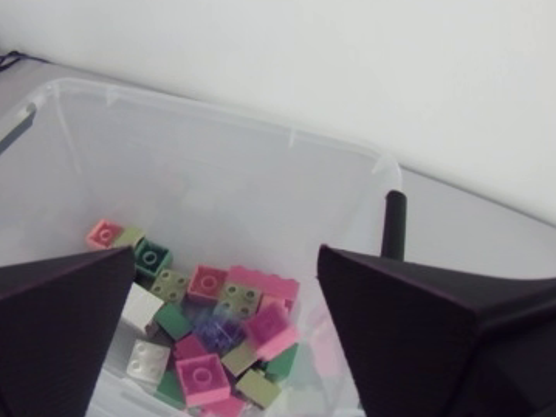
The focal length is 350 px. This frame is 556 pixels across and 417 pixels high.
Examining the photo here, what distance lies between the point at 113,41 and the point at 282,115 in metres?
0.32

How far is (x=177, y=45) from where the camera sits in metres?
0.47

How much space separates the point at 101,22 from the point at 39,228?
1.347ft

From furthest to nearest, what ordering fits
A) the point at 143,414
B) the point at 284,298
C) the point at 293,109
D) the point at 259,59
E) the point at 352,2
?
the point at 293,109 > the point at 259,59 > the point at 352,2 > the point at 284,298 > the point at 143,414

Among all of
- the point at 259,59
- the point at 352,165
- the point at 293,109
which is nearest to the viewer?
the point at 352,165

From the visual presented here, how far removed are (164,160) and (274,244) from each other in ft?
0.36

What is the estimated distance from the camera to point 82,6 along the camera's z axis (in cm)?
46.9

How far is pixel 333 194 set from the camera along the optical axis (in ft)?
0.79

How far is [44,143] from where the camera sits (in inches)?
9.70

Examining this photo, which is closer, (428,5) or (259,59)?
(428,5)

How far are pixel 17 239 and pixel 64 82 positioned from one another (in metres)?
0.14

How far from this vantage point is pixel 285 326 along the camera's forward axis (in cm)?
24.7

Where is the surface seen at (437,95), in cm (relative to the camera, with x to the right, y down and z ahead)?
(20.3, -13.3, 39.1)

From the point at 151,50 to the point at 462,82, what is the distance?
18.13 inches

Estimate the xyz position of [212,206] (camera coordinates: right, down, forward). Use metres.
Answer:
(-0.052, -0.001, 0.280)

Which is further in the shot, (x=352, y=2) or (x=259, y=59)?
(x=259, y=59)

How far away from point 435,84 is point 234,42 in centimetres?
27.4

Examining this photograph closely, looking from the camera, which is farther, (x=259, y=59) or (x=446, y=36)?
(x=259, y=59)

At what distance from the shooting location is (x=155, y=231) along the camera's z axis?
324 millimetres

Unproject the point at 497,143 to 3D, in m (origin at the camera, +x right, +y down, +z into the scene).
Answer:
(0.297, -0.075, 0.400)

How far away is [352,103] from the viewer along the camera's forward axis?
0.45 m

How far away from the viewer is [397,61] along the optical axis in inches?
15.02

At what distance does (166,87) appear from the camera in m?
0.54
